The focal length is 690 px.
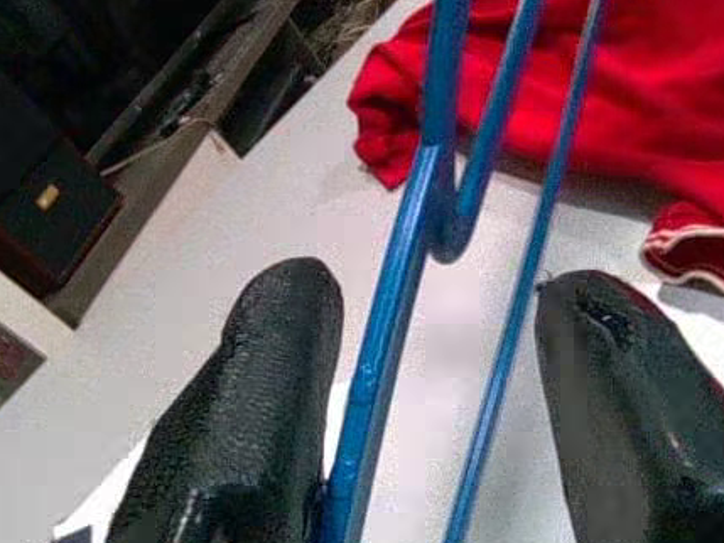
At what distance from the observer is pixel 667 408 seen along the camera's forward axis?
0.065 m

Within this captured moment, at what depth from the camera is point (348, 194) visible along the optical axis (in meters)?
0.546

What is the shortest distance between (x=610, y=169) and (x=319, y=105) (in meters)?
0.453

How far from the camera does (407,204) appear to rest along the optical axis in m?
0.102

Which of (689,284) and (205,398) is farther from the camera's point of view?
(689,284)

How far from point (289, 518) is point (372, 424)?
2.6 centimetres

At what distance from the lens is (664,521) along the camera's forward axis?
0.061 meters

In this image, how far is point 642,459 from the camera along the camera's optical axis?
0.064 meters

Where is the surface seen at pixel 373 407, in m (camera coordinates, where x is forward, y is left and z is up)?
(0.089, -0.002, -0.017)

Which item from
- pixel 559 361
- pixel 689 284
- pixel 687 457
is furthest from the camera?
pixel 689 284

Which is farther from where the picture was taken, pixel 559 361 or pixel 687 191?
pixel 687 191

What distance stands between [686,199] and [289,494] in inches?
10.85

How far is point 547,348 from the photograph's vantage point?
0.094m

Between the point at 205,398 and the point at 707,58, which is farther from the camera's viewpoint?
the point at 707,58

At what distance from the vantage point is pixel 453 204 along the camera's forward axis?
4.36 inches

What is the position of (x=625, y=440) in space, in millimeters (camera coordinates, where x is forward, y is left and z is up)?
(68, -26, -17)

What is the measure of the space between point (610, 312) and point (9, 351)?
44.04 inches

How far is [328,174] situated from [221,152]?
0.929m

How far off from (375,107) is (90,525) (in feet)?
1.162

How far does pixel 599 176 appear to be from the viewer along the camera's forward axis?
36.5 centimetres

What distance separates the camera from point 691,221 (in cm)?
27.8

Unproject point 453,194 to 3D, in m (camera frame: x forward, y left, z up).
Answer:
(0.110, -0.015, 0.012)

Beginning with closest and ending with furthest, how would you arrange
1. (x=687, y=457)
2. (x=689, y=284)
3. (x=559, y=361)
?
(x=687, y=457) < (x=559, y=361) < (x=689, y=284)
